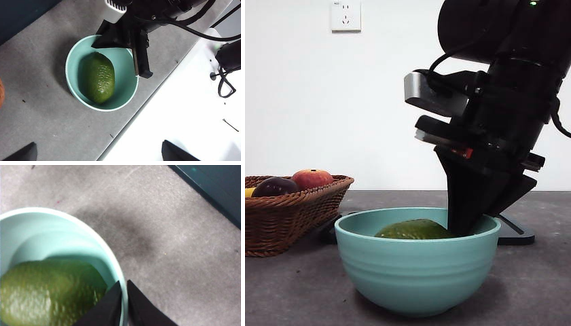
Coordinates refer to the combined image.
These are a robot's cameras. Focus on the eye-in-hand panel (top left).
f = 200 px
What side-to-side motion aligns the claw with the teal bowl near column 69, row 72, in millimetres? left by 49 millimetres
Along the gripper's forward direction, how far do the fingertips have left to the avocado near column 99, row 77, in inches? about 8.0 inches
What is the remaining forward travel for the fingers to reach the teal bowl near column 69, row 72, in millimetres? about 205 millimetres
